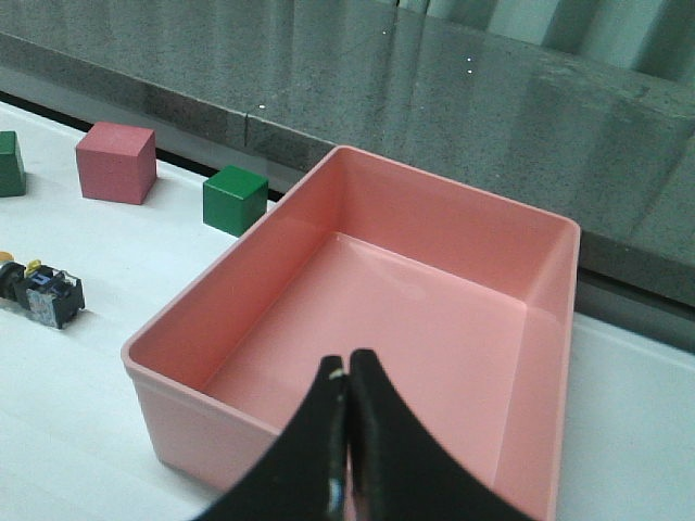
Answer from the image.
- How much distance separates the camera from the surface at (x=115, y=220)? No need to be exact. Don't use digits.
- Twenty-one inches
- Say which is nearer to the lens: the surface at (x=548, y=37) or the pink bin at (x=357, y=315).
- The pink bin at (x=357, y=315)
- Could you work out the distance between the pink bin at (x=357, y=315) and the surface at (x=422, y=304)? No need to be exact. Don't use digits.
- Three inches
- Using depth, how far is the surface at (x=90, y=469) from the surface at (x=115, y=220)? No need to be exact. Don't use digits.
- Eleven inches
